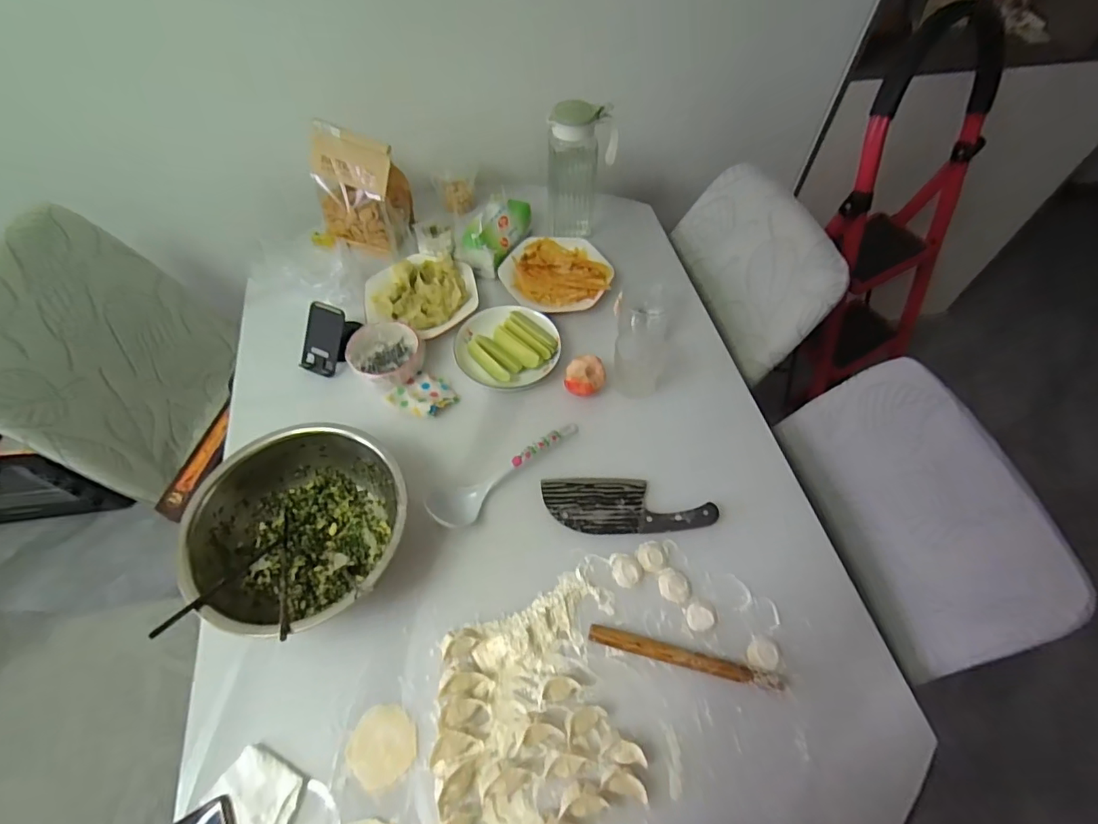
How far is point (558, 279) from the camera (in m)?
0.957
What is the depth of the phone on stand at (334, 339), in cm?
85.7
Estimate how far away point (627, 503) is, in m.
0.719
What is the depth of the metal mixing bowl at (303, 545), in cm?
65.9
